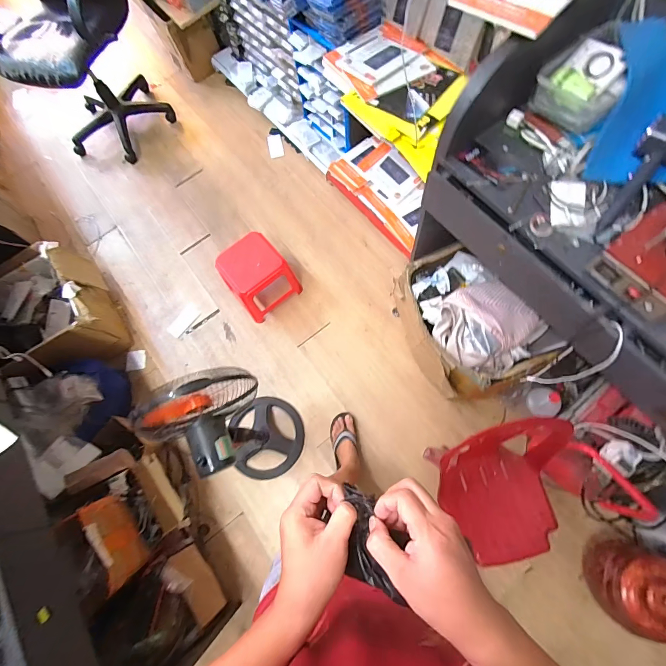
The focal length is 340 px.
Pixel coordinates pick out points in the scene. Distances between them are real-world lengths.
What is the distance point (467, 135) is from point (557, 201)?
0.26m

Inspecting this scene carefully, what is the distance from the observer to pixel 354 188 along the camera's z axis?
1.64 metres

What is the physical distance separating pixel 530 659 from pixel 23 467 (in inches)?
38.84

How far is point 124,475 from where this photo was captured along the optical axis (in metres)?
1.16

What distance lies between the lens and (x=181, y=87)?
203.7 cm

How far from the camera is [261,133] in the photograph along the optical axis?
1.90 meters

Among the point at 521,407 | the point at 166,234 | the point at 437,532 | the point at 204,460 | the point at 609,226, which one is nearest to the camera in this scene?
the point at 437,532

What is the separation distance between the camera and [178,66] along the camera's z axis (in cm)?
206.6

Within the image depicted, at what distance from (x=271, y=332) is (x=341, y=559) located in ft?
4.08

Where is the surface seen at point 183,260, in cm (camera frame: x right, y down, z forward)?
(-74.4, -36.3, 171.2)

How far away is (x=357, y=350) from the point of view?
4.956 feet

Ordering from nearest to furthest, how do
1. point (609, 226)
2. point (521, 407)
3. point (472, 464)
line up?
point (609, 226) → point (472, 464) → point (521, 407)

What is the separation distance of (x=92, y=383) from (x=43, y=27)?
5.275ft

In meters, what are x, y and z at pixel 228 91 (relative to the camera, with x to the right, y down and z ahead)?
(-0.615, -1.422, 2.029)

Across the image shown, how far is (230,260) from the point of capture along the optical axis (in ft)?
4.65

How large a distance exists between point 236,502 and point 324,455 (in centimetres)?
39.2

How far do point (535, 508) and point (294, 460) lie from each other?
839 mm

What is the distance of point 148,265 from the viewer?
1688 mm

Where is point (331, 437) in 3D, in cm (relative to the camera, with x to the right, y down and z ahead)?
(-0.6, 41.9, 137.6)

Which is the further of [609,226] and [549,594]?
[549,594]

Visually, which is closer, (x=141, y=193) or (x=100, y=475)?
(x=100, y=475)

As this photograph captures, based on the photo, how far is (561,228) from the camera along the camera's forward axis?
0.75m

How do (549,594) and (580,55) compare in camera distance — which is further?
(549,594)
